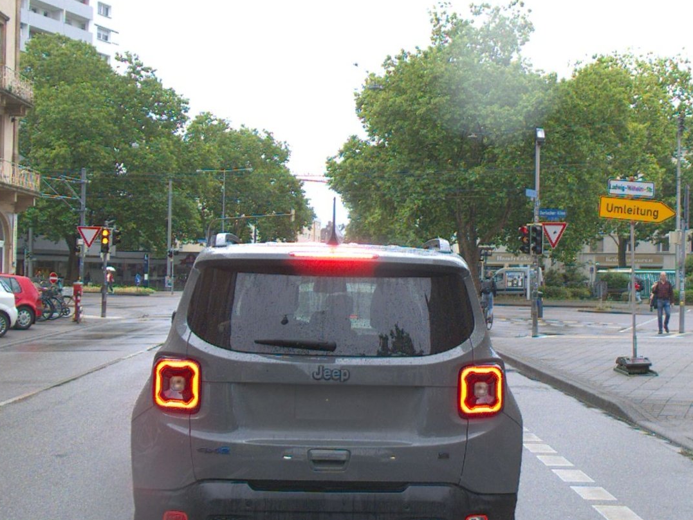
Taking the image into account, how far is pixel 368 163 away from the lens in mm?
74417

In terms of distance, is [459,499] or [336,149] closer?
[459,499]

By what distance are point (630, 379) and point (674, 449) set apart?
557 centimetres

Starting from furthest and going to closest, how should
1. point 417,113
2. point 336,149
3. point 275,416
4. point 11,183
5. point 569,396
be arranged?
point 336,149 > point 417,113 > point 11,183 > point 569,396 > point 275,416

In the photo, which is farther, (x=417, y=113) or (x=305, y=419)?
(x=417, y=113)

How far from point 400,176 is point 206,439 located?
68.2 meters

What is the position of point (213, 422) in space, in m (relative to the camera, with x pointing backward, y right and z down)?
(-4.38, -0.55, 0.65)

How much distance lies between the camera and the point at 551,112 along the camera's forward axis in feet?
227

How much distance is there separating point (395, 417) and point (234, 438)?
0.67m

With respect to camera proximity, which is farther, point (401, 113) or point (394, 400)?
point (401, 113)

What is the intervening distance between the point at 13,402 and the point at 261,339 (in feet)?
30.9

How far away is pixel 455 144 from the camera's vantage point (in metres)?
74.6

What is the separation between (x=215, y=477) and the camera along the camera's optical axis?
14.2 feet

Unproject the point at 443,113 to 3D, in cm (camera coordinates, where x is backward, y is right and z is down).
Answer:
(-7100, 663, -955)

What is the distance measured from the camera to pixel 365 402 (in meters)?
4.40

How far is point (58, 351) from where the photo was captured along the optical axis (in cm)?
2222

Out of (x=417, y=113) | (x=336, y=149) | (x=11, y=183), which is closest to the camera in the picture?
(x=11, y=183)

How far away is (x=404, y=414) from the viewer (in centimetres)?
435

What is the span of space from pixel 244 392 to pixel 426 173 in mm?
67717

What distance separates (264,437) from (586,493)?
12.9 ft

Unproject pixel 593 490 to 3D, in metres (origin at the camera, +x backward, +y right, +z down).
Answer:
(-7.64, 1.84, 1.63)

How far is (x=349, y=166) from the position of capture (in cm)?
7434

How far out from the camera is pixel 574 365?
1786cm
